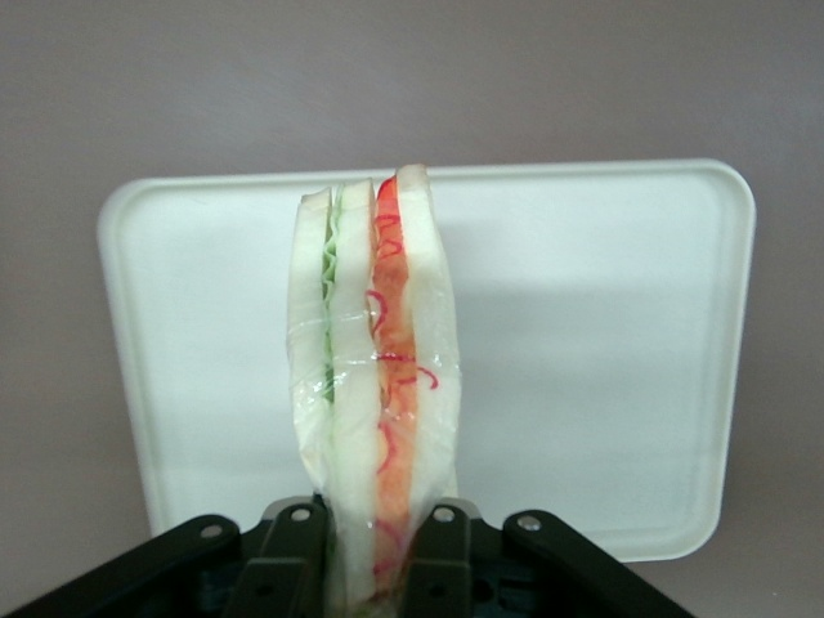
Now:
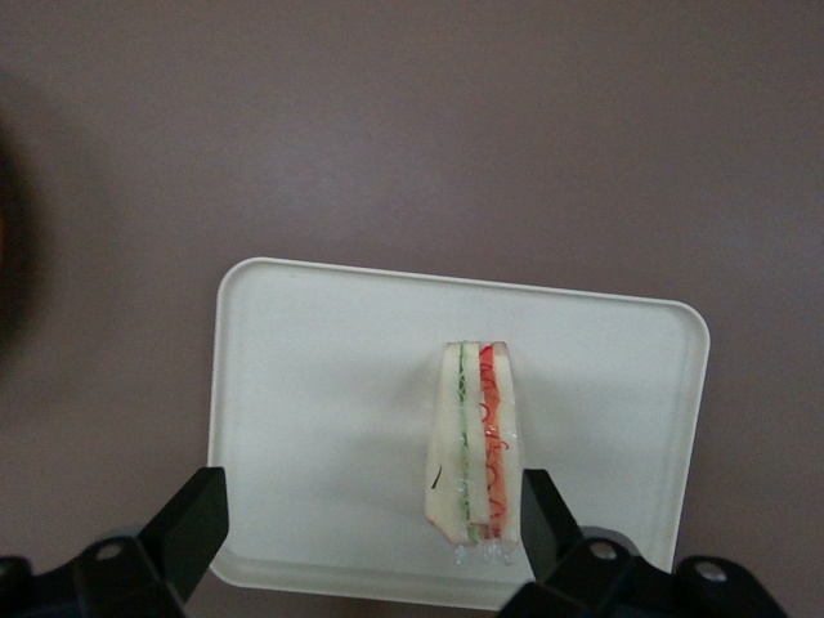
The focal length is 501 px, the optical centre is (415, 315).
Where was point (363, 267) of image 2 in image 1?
[289, 174]
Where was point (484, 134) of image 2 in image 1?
out of view
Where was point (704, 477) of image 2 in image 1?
[753, 379]
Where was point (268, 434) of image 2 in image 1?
[209, 405]
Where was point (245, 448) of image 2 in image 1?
[185, 426]
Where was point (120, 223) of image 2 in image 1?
out of view
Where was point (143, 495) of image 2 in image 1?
[75, 497]
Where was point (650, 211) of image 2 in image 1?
[664, 40]
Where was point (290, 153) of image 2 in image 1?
[158, 26]
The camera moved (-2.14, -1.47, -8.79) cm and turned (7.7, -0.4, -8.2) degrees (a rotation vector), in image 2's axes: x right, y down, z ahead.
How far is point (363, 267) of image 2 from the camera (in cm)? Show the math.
In image 1: (289, 174)
Lens distortion: small
With the camera's turn undone = (289, 174) rotated by (-7.7, 0.4, 8.2) degrees = (312, 229)
Parallax in x = 312 - 363 = -51 px
Pixels from centre = 312 - 415 = -103 px
Depth = (focal length × move right - pixels from centre × move ahead) / parallax = (501 × (-2.14) - (-103) × (-8.79)) / (-51) = (-1072.14 - 905.37) / (-51) = -1977.51 / (-51) = 38.8 cm
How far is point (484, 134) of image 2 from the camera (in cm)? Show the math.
In image 1: out of view, so can't triangulate
Estimated depth ≈ 37.5 cm
